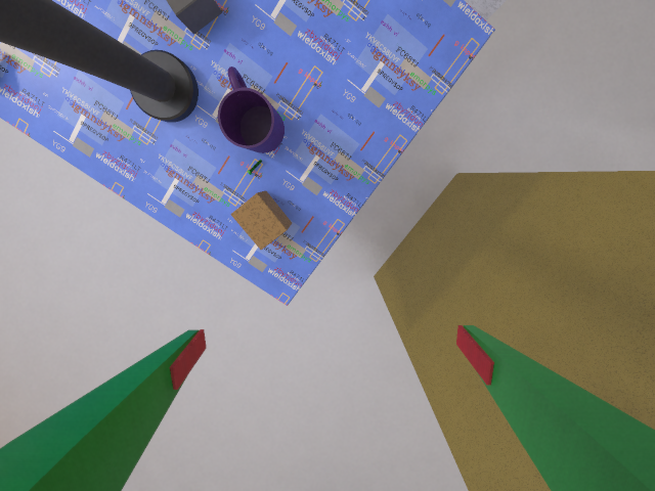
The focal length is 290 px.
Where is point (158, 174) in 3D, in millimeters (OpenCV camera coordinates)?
(-264, -111, 453)

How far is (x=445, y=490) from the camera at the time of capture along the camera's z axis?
1.548 meters

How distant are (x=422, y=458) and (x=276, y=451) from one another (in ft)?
2.458

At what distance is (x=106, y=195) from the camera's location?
1185mm

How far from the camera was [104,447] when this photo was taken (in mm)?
68

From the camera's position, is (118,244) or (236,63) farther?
(118,244)

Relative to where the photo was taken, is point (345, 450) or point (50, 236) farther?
point (345, 450)

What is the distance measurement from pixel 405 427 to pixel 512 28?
175.7cm

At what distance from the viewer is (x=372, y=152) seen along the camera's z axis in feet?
1.458

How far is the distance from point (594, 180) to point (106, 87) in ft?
2.760

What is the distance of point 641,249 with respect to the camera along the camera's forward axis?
0.405m

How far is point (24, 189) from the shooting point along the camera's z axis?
1.180 metres

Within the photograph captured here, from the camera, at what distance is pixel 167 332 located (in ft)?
4.368

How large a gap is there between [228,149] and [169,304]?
43.22 inches

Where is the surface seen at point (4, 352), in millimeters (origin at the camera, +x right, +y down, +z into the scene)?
(-1509, 500, 1358)

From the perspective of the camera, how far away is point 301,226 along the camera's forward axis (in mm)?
472

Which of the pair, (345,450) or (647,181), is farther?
(345,450)
